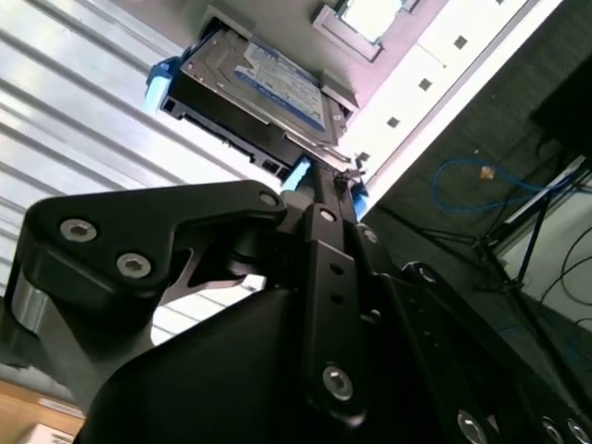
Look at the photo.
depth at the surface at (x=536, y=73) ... 108.6 centimeters.
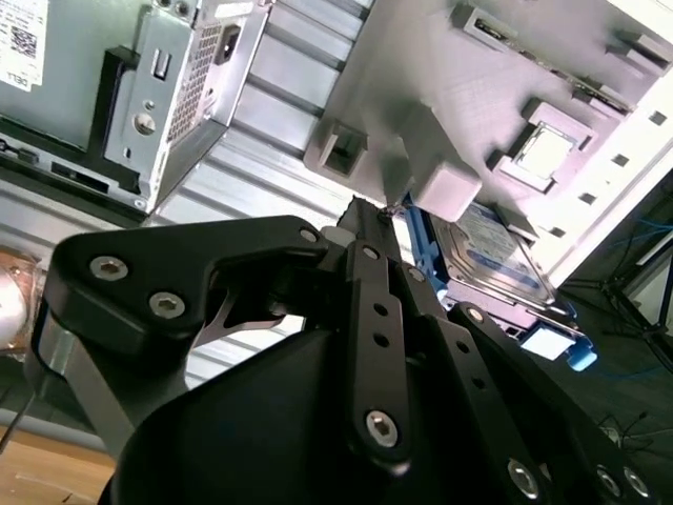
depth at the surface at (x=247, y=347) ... 48.2 centimeters.
